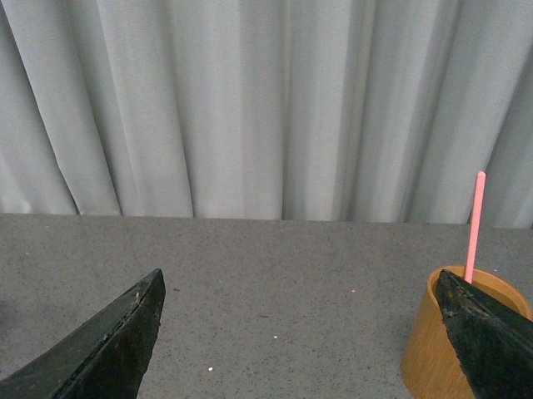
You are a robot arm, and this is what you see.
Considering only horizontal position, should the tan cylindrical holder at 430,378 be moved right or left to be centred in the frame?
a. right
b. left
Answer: b
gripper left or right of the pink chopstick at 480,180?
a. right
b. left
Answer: b
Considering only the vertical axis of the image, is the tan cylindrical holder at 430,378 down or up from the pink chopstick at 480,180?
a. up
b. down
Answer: b
